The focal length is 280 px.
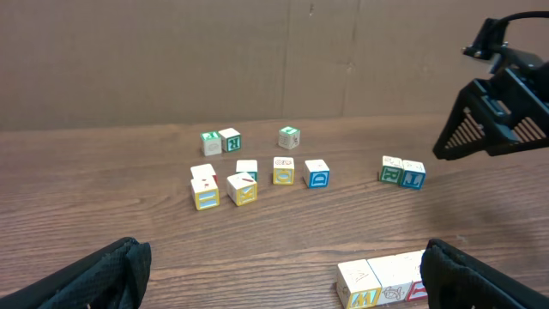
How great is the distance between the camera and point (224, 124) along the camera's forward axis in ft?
2.019

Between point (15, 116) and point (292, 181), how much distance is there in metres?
0.585

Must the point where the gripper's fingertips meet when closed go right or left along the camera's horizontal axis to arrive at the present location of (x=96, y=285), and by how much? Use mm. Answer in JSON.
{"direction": "left", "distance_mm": 45}

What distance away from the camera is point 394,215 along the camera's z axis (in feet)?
1.217

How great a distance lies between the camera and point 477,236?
342mm

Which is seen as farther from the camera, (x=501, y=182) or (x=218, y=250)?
(x=501, y=182)

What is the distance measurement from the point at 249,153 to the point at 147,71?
27.4 cm

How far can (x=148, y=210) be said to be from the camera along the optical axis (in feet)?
1.184

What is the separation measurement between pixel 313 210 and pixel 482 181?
0.976 feet

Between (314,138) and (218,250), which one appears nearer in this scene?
(218,250)

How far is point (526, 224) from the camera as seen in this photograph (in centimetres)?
36.4

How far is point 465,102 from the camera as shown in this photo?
278mm

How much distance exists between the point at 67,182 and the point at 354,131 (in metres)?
0.522

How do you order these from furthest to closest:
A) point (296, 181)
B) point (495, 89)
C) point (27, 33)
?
1. point (27, 33)
2. point (296, 181)
3. point (495, 89)

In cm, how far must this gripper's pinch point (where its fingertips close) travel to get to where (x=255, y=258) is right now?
22.1

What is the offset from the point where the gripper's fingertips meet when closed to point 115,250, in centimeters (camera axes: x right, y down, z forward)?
(-4.5, -0.7, -1.6)

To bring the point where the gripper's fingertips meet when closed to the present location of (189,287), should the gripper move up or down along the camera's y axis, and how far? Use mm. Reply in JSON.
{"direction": "down", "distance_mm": 94}

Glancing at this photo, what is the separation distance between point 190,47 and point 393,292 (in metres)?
0.528

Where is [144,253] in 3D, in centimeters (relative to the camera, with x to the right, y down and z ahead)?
(-4.5, 3.4, 9.5)

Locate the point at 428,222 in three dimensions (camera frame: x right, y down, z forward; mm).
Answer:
(199, 88, 360)

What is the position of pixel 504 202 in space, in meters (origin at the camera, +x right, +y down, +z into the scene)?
(0.335, 0.069, 0.402)

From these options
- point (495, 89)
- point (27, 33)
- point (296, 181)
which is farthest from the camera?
point (27, 33)

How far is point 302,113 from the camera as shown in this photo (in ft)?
2.160

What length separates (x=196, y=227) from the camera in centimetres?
33.7

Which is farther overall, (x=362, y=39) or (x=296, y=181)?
(x=362, y=39)

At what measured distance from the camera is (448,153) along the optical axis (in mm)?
308

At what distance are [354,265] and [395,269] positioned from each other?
0.126ft
